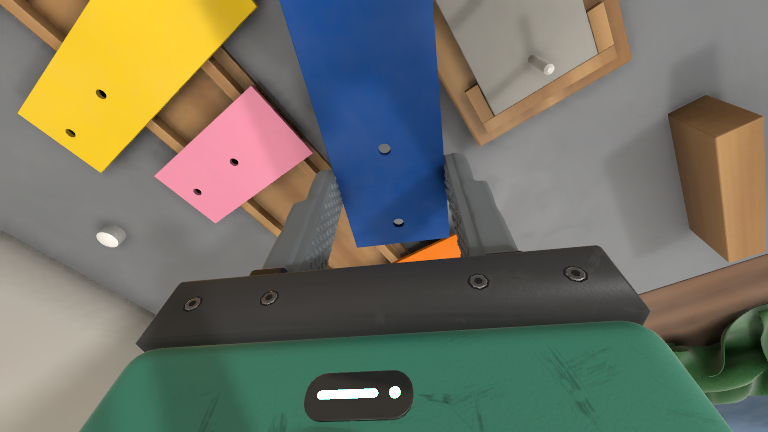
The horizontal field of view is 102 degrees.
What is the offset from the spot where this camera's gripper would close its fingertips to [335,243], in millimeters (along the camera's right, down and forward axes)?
(-48, 45, 120)

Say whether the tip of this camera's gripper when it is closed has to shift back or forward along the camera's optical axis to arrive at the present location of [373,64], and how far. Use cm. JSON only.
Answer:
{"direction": "back", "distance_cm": 3.8}

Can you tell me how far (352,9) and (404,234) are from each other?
0.363 feet

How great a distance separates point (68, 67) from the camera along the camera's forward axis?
18.9 cm

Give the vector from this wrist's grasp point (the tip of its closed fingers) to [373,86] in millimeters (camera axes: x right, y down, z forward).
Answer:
(-8, -35, -33)

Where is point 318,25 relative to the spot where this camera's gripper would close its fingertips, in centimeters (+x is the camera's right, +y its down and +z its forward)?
(-2.9, -5.2, -4.5)

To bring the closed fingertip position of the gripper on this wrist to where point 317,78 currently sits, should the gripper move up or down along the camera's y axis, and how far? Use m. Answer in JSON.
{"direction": "up", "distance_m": 0.037}

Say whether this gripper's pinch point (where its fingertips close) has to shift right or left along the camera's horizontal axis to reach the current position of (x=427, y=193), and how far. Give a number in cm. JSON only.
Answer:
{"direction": "right", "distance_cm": 1.9}

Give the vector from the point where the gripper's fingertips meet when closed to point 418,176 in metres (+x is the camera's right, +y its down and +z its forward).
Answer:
(0.013, 0.000, -0.007)

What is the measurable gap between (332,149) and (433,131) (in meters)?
0.048

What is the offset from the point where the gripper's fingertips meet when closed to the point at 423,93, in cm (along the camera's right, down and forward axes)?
(1.3, -3.2, -3.2)

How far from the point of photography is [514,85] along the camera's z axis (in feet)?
0.598

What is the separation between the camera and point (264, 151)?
8.60 inches

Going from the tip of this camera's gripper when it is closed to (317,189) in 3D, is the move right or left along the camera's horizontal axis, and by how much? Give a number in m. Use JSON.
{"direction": "left", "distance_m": 0.035}

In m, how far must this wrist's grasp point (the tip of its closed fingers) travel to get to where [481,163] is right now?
0.101

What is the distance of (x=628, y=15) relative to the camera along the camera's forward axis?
176 millimetres

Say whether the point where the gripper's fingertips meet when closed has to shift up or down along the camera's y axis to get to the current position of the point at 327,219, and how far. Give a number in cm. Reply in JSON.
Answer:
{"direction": "down", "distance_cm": 2.1}

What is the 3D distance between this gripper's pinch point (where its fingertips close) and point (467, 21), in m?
0.092

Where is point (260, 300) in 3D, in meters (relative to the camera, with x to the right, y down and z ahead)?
(-0.030, 0.021, 0.077)
